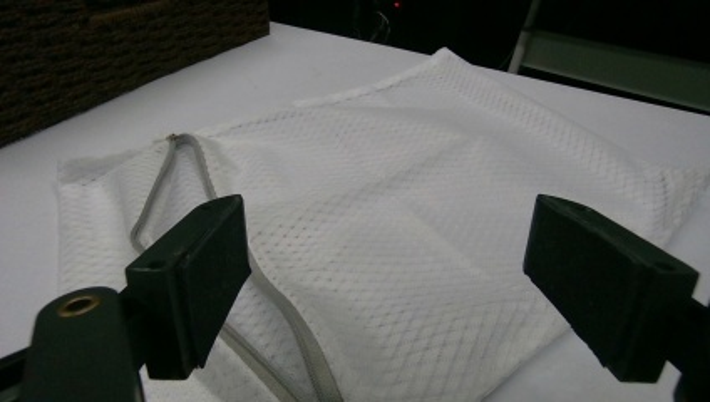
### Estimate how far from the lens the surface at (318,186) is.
It's roughly 25.7 centimetres from the lens.

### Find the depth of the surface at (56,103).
Roughly 30.9 centimetres from the viewpoint.

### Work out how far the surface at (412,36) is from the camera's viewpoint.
That's 169.8 centimetres.

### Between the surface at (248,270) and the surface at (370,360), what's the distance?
~7.8 centimetres

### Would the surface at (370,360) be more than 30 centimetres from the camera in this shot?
No

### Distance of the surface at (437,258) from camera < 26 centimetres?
Yes

